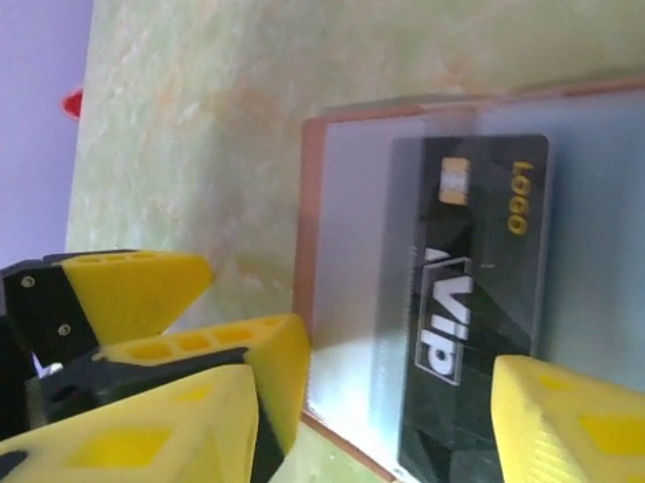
Query: what's the side-to-side gap from the fingers to the black credit card located at <470, 301>
I need it in centimeters. Round it. Don't use digits.
Result: Two centimetres to the right.
